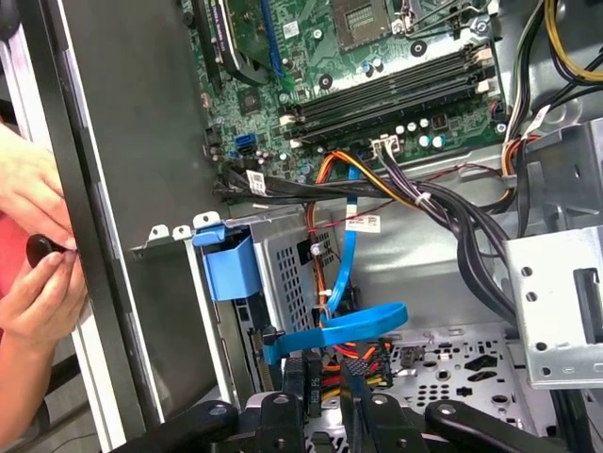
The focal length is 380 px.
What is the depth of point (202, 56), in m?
0.350
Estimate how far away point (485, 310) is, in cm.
30.1
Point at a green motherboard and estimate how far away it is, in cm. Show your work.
Location: (350, 75)
Edge pixels: (202, 91), (500, 91)
Span in pixels = 500 - 202 = 298 px
Real span: about 25.3 cm
Depth = focal length * real span / span in pixels = 380 * 25.3 / 298 = 32.3 cm
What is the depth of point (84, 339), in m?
0.486
